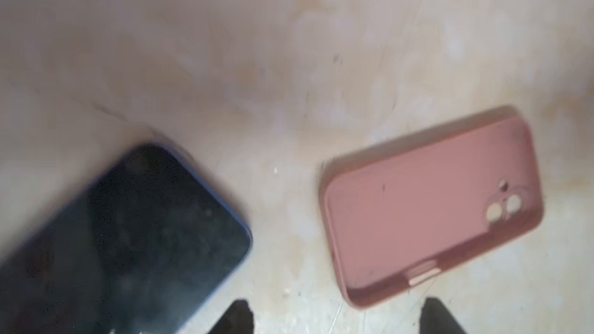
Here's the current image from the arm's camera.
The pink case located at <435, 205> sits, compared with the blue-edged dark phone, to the right in the photo.
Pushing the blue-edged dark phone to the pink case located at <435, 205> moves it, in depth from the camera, farther
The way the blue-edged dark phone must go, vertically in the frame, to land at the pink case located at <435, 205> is up.
